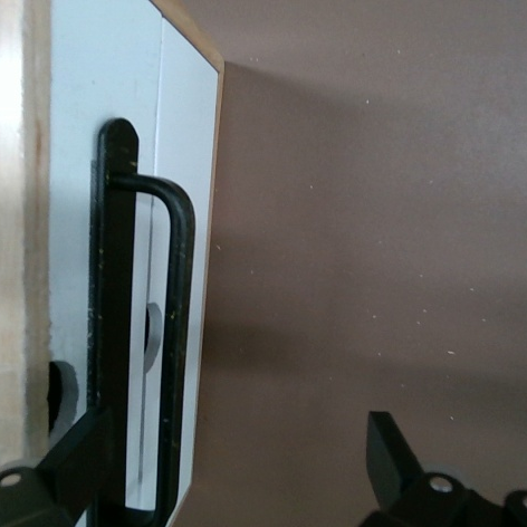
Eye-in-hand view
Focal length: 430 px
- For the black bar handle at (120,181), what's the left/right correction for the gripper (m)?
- 0.046 metres left.
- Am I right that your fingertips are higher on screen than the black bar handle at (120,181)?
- No.
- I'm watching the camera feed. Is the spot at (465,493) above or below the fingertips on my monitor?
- Below.
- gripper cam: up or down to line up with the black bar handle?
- Up.
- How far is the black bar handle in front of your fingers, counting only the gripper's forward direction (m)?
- 0.008 metres.
